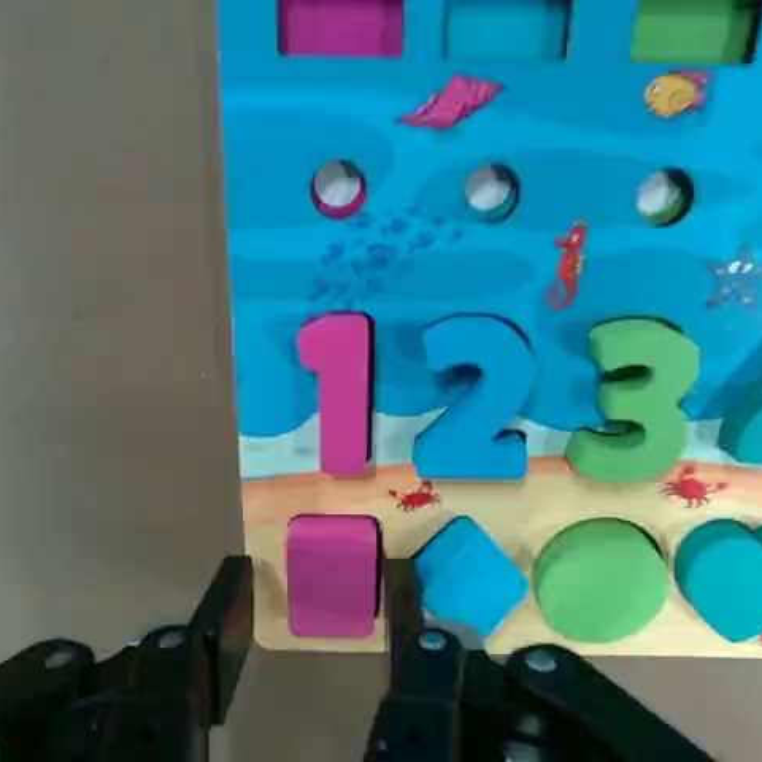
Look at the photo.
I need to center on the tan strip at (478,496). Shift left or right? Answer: right
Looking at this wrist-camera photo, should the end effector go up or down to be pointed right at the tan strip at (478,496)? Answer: up
